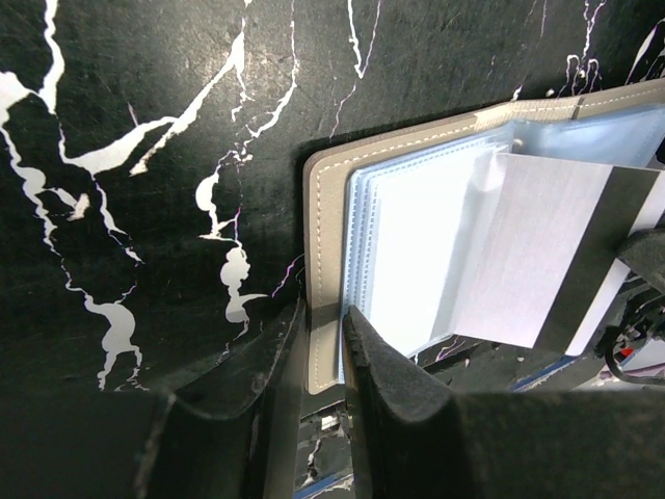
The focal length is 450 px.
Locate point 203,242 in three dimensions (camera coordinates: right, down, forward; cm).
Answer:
(-3.3, -0.2, 11.5)

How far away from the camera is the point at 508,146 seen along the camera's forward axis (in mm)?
147

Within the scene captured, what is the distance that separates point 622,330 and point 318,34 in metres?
0.405

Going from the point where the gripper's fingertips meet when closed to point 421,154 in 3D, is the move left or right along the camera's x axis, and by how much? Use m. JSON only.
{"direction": "right", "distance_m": 0.030}

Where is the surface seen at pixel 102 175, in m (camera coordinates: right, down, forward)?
(-0.048, -0.015, 0.092)

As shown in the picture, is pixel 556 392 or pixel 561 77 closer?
pixel 556 392

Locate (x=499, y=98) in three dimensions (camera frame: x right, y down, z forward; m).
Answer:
(0.053, -0.048, 0.142)

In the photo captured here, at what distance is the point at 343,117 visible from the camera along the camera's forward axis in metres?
0.116

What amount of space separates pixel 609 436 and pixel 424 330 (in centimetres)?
15.4

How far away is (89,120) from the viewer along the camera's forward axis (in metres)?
0.085

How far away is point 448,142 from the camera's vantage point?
136 mm

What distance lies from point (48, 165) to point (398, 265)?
0.338 feet

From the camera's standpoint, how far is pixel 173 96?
0.091 meters

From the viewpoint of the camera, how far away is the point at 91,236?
9.8cm

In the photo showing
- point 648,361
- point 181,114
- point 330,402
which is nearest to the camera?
point 181,114

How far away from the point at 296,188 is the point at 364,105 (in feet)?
0.091

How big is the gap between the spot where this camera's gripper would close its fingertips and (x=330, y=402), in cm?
7.1

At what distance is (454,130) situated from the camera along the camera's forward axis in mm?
136

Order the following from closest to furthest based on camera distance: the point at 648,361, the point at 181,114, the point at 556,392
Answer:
the point at 556,392
the point at 181,114
the point at 648,361

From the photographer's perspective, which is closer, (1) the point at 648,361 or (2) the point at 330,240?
(2) the point at 330,240

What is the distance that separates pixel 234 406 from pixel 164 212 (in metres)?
0.056

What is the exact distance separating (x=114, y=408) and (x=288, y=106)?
0.086 meters

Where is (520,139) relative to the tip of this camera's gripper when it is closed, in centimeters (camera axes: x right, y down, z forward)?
(6.6, -5.6, 0.0)

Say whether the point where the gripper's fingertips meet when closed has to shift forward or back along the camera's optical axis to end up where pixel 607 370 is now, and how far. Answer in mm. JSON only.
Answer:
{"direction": "forward", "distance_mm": 310}

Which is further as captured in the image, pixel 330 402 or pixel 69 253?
pixel 330 402

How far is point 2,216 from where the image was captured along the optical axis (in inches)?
3.41

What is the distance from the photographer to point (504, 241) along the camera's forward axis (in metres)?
0.163
